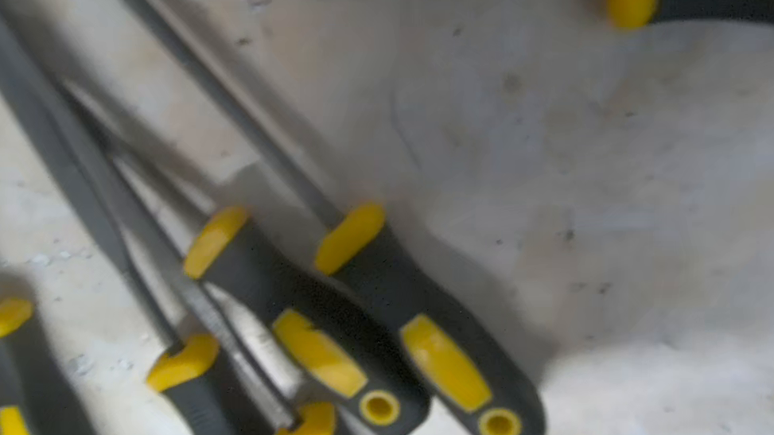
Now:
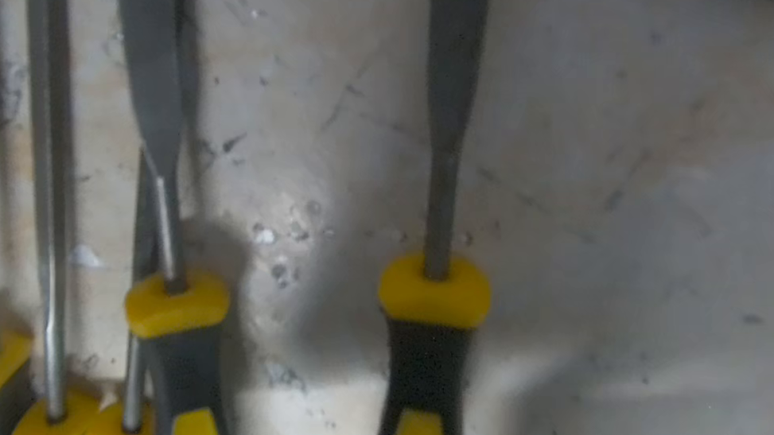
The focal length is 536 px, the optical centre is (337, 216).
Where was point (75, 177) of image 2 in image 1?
out of view
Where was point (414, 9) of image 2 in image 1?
out of view
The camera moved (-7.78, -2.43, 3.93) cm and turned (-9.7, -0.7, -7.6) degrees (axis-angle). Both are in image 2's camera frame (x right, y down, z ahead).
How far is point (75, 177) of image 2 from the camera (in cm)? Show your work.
In image 1: out of view, so can't triangulate
Estimated depth: about 9.7 cm
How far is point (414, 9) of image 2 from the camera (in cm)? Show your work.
In image 1: out of view, so can't triangulate
Estimated depth: about 7.2 cm
